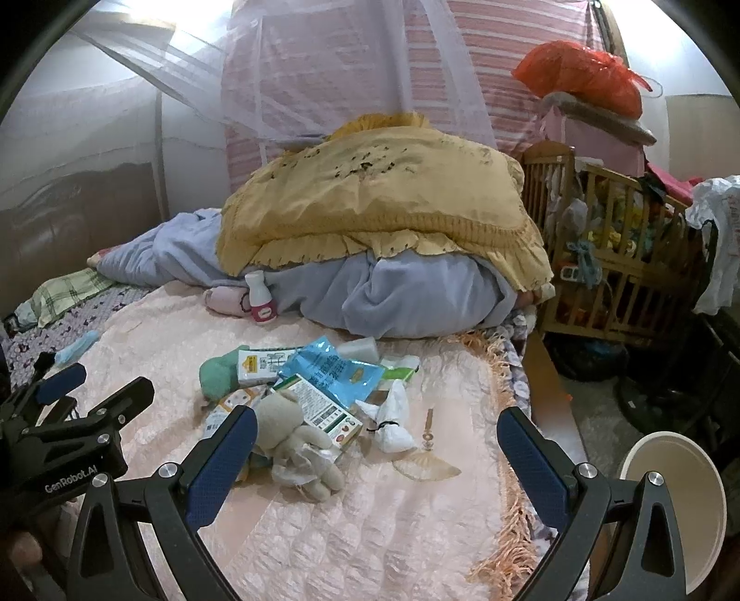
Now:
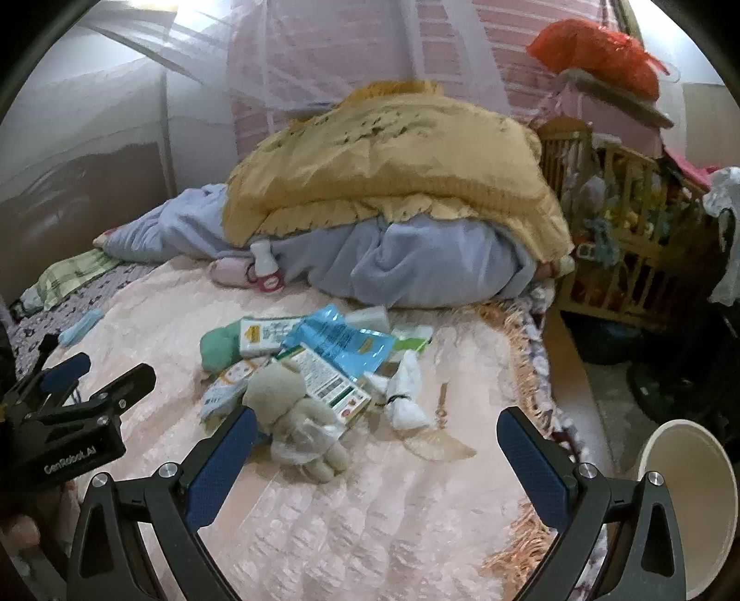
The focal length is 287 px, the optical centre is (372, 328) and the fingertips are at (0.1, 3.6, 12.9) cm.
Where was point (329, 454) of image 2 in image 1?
[325, 476]
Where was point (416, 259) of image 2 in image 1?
[403, 293]
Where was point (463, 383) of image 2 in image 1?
[448, 408]
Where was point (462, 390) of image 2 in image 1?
[447, 415]
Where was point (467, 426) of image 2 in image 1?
[452, 447]
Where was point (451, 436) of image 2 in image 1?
[437, 457]
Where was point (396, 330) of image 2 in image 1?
[384, 360]
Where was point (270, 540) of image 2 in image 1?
[274, 554]
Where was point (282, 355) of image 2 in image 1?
[280, 385]
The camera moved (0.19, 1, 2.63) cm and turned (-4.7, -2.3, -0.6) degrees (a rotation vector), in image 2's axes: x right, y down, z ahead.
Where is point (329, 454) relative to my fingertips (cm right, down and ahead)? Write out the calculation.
In image 1: (325, 476)
Lens distortion: too large to triangulate
Depth by eye ≈ 23.2 cm
Right of the camera ≈ -3.8 cm
Down from the camera ≈ 11.1 cm
From the fingertips = (right, down, depth) − fingertips = (-3.8, 11.1, 23.2) − (0.1, 3.6, 12.9) = (-3.9, 7.5, 10.3) cm
Between the fingers? no
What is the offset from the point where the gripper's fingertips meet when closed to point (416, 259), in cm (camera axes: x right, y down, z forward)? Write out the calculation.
In image 1: (403, 293)
Lens distortion: too large to triangulate
Depth by eye ≈ 35.4 cm
Right of the camera ≈ 5.5 cm
Down from the camera ≈ -8.7 cm
From the fingertips = (right, down, depth) − fingertips = (5.5, -8.7, 35.4) − (0.1, 3.6, 12.9) = (5.4, -12.3, 22.5) cm
Between the fingers? no
